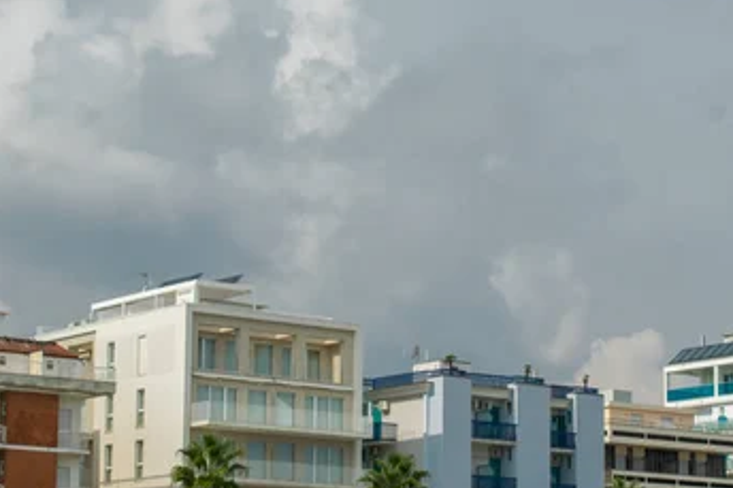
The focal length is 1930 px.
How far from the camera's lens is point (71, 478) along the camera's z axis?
79.7 meters

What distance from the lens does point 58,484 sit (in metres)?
79.0

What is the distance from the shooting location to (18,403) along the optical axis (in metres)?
78.2

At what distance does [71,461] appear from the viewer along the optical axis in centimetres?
7982

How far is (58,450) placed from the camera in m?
78.9

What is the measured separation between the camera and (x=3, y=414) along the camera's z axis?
77.9m

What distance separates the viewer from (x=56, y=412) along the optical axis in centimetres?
7962

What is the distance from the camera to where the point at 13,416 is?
7794 centimetres

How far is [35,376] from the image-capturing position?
78.5 metres
